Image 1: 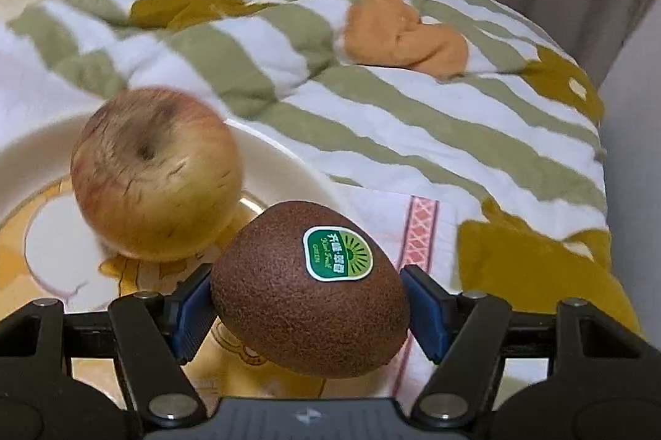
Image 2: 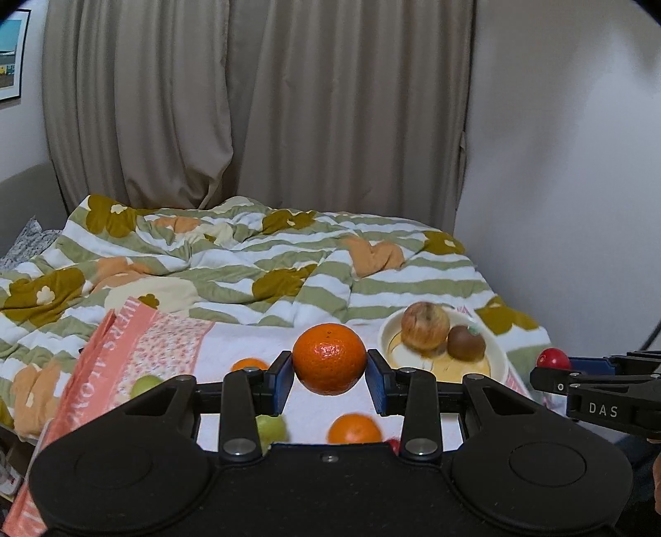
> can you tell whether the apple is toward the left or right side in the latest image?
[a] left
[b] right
[b] right
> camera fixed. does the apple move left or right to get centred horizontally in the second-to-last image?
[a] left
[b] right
[b] right
